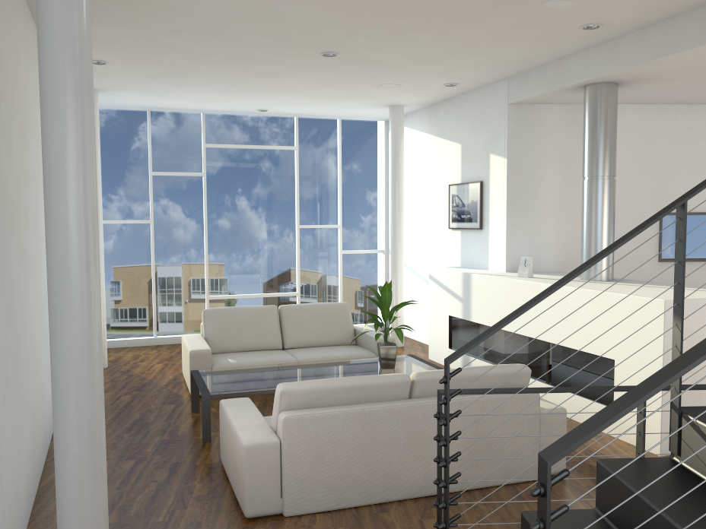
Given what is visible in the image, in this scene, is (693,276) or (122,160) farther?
(122,160)

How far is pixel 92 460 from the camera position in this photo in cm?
198

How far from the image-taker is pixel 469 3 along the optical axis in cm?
356

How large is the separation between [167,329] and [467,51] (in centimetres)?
424

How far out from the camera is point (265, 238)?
7346 mm

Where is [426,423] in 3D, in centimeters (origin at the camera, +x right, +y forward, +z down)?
(33, 307, 73)

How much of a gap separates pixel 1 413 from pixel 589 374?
326 cm

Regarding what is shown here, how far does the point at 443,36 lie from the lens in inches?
165

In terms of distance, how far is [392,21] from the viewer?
3862mm

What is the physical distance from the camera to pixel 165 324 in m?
7.03

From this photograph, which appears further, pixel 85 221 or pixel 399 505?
pixel 399 505

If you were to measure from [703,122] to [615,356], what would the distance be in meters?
2.70

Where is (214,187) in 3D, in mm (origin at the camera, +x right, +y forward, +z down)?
(-1471, 7124, -817)

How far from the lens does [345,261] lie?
7.68m

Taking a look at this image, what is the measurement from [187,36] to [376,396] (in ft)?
8.24

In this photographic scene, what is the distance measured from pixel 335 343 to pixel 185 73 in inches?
96.9

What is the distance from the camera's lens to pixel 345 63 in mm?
4871

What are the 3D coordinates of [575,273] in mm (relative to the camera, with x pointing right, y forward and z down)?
(688, 2099, 27)

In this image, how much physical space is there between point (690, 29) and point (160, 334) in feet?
17.9

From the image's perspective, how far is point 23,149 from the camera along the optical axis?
3.10 m

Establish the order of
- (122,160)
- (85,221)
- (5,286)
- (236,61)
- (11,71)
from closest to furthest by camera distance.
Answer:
(85,221) < (5,286) < (11,71) < (236,61) < (122,160)

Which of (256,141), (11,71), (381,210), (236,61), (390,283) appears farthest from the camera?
(381,210)

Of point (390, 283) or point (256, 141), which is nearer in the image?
point (390, 283)
